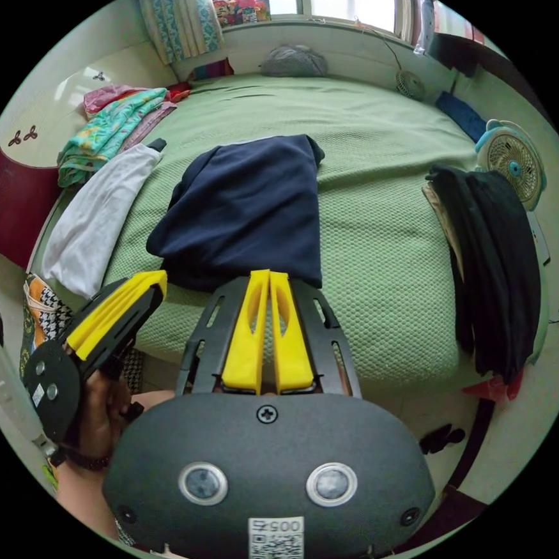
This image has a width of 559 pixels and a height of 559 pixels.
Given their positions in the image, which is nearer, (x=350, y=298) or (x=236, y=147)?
(x=350, y=298)

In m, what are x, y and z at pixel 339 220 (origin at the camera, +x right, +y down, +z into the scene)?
(0.092, -0.089, 0.254)

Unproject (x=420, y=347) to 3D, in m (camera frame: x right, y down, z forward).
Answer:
(0.192, 0.093, 0.187)

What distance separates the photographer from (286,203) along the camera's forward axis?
228 mm

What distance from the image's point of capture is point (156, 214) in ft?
0.903

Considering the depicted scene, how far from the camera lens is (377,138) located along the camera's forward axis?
0.325m

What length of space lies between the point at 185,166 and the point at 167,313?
1.005 ft

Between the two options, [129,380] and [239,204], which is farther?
[129,380]

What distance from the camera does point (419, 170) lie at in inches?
10.46

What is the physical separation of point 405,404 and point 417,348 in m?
0.630

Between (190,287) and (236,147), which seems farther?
(236,147)

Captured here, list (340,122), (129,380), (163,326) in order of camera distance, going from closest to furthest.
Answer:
(163,326), (340,122), (129,380)

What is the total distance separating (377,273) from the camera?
0.222 metres

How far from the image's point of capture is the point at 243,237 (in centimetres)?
21.8

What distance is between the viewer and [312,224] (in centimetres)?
22.5

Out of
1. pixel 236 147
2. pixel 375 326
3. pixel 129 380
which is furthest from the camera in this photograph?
pixel 129 380

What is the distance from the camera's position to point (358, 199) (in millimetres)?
263

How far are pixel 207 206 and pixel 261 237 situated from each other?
9.1cm

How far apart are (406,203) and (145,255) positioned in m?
0.467

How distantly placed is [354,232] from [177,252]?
0.250 metres

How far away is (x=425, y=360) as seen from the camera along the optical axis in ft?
0.604

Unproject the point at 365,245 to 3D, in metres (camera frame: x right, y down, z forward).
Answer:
(0.126, -0.049, 0.241)

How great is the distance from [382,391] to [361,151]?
456 millimetres
